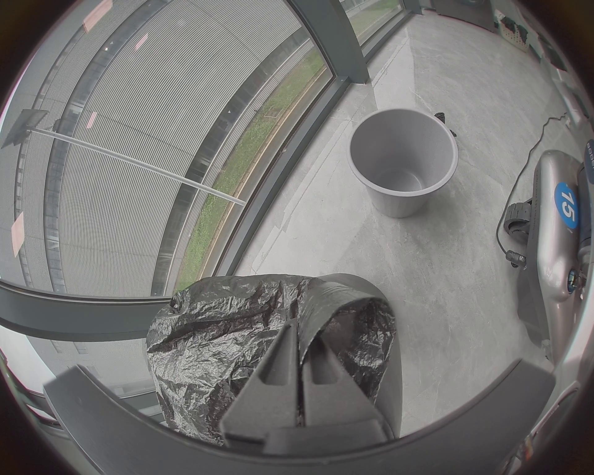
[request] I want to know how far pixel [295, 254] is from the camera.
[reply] It's about 58.7 cm away.
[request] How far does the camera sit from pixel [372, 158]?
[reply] That's 36.5 cm.
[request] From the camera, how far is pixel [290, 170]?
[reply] It's roughly 63.6 cm from the lens.
